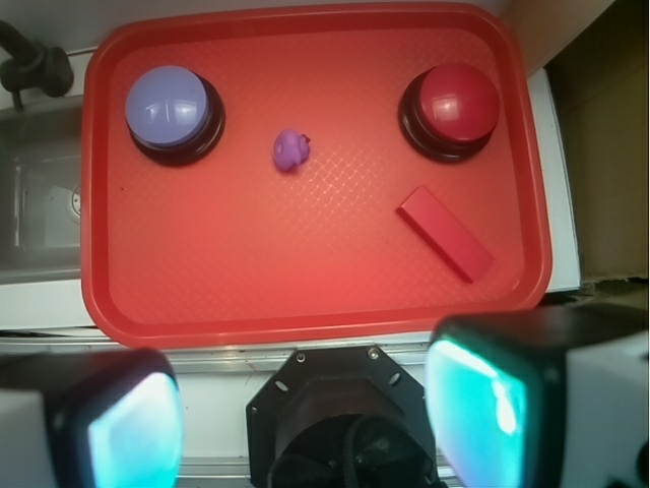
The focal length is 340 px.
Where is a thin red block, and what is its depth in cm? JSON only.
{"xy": [446, 233], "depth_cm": 28.4}
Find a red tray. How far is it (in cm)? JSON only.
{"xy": [305, 295], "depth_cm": 28.3}
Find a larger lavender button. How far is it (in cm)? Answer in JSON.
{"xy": [173, 111], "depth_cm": 25.8}
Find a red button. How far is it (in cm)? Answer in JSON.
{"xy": [449, 109], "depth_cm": 27.4}
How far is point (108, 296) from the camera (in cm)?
28.4
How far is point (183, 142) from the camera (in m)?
0.266
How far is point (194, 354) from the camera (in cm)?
28.8
